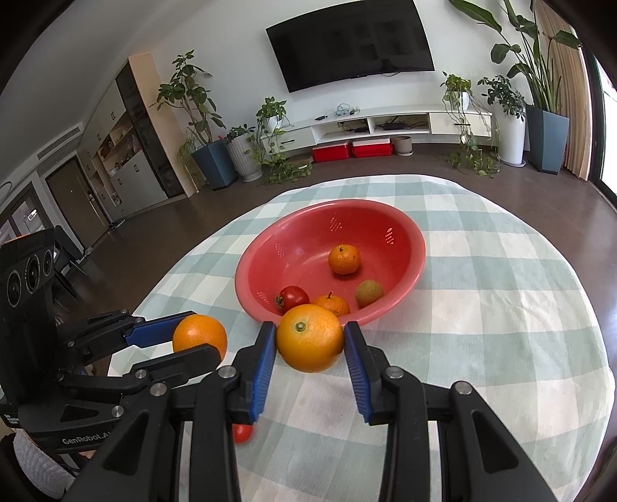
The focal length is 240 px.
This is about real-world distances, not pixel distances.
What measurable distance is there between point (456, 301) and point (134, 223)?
4.32 m

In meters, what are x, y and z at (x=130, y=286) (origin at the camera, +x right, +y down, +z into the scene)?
(-1.505, 0.155, 1.579)

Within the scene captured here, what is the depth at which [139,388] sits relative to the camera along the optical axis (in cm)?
8.2

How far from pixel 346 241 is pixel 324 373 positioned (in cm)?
17.4

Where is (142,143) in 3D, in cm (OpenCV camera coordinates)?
(-233.3, -174.6, 234.1)

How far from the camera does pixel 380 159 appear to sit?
1.80 metres

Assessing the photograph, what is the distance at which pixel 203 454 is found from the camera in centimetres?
4.2

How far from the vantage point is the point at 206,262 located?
382mm

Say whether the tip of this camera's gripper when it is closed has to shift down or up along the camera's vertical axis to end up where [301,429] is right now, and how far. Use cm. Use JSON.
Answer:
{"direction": "down", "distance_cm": 9.5}

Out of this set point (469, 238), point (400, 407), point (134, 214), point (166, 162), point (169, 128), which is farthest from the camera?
point (134, 214)

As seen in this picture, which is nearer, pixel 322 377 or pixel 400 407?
pixel 400 407

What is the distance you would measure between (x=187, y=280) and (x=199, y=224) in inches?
70.64

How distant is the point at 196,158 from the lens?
2.22 meters

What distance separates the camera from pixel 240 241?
1.332ft

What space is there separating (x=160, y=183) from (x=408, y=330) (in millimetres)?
3659

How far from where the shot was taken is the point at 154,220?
8.668 feet

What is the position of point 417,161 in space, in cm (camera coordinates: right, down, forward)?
(86.1, -84.9, 160.8)

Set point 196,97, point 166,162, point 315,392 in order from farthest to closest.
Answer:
point 166,162 → point 196,97 → point 315,392

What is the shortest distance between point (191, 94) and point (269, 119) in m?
1.03

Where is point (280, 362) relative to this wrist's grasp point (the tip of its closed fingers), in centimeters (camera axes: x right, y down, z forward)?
(-2.9, 5.4, 8.5)

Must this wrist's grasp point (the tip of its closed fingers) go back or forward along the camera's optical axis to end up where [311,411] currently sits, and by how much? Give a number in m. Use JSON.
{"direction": "forward", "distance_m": 0.042}

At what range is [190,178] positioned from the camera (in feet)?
8.89

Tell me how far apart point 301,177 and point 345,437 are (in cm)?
200.5

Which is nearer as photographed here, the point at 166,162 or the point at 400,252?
the point at 400,252

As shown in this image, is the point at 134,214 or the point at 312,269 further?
the point at 134,214

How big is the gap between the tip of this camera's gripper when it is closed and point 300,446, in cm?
10.7

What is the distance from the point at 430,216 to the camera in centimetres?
31.3
